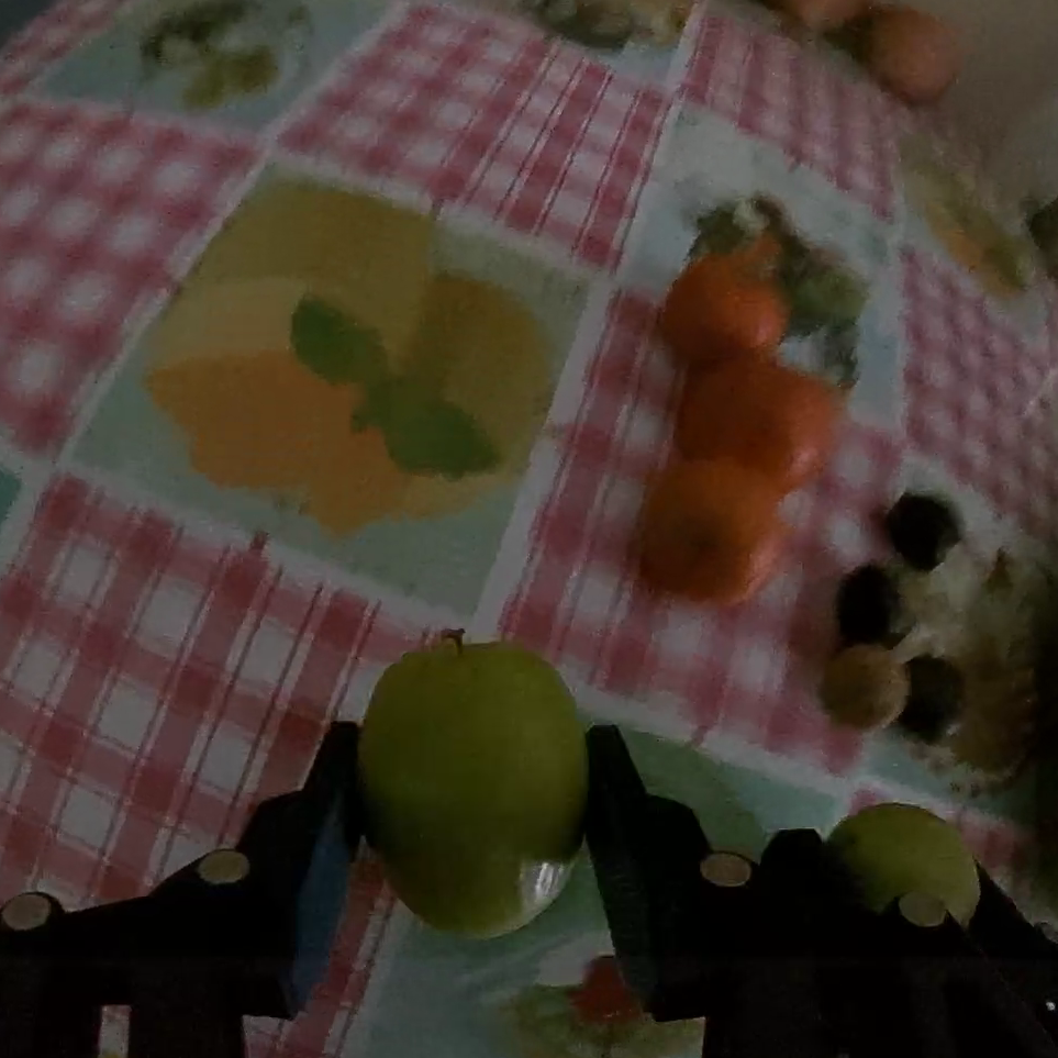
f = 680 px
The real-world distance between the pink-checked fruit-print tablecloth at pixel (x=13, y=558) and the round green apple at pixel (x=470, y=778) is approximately 130mm.
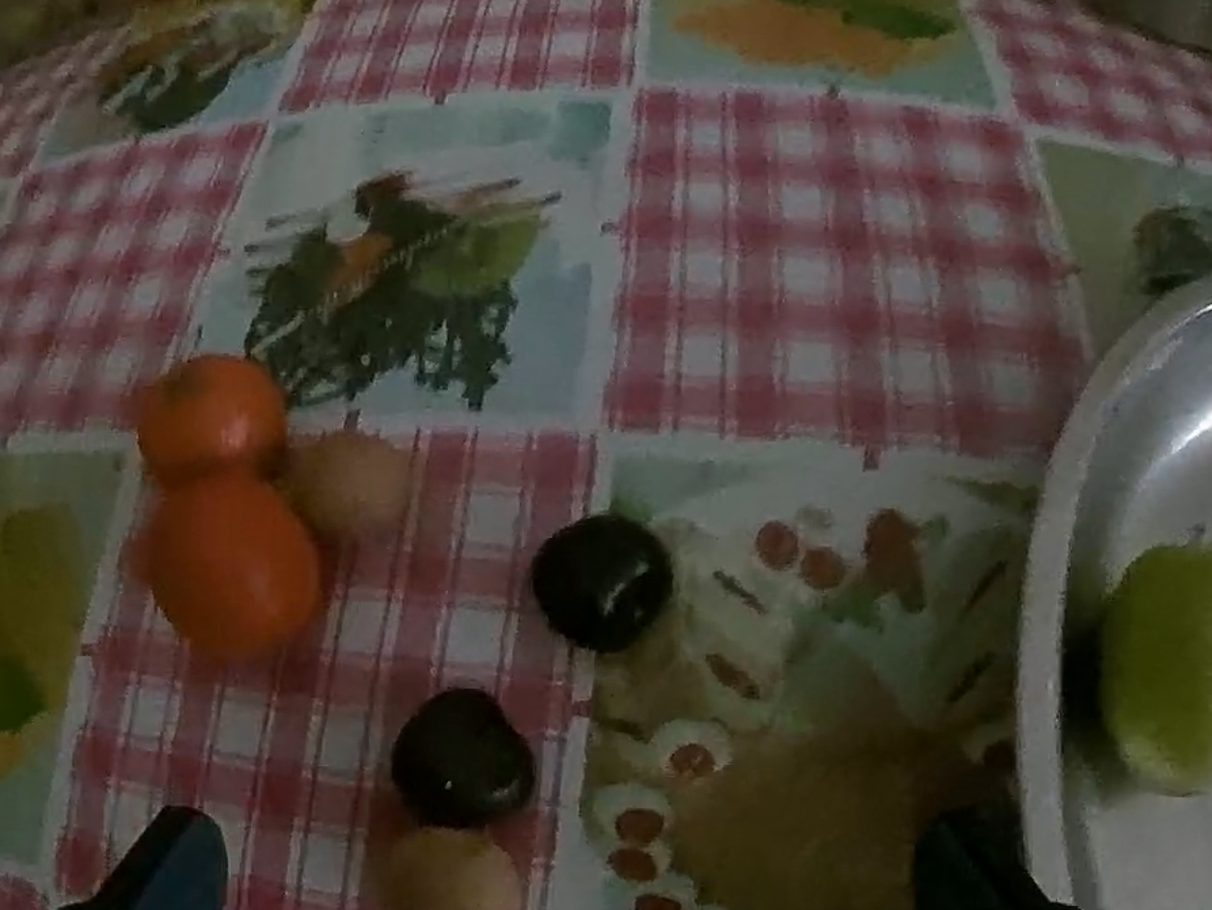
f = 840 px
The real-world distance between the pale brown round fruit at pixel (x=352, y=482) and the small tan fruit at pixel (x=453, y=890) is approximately 85mm.
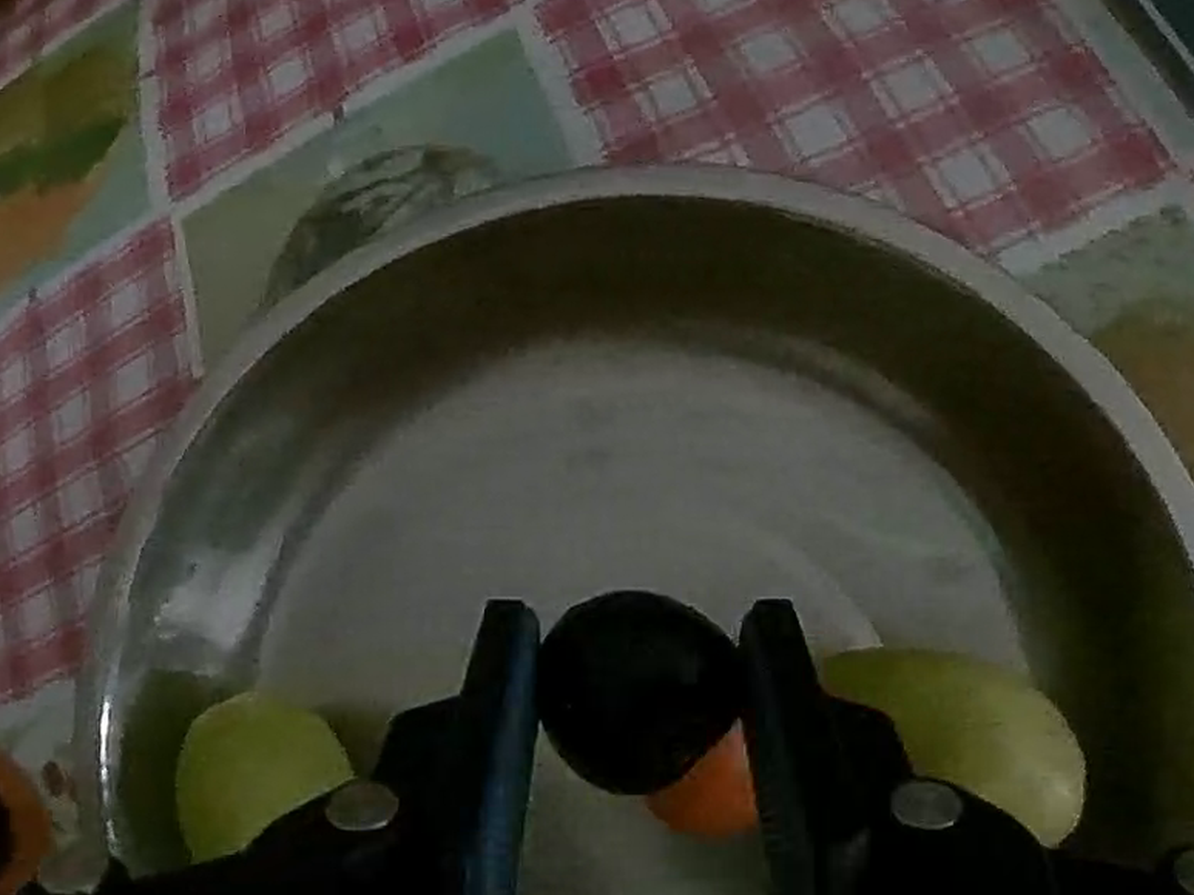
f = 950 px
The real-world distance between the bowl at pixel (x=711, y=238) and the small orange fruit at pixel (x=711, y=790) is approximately 104mm.
